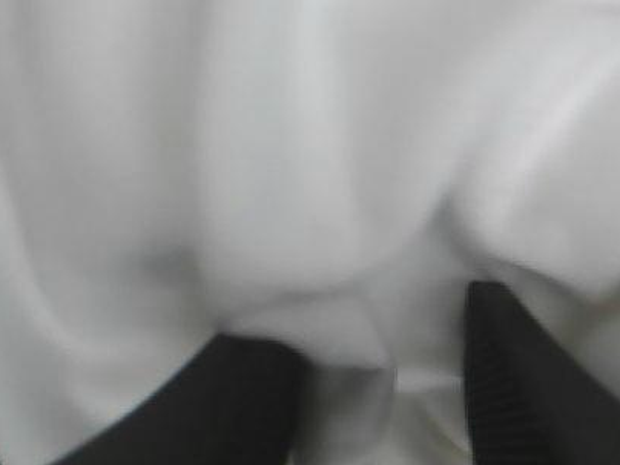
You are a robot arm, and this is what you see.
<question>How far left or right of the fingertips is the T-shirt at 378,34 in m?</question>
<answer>left 0.001 meters</answer>
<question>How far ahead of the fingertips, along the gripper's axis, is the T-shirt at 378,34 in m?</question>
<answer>~0.005 meters</answer>
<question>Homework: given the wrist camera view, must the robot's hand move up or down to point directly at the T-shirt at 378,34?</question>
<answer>up</answer>
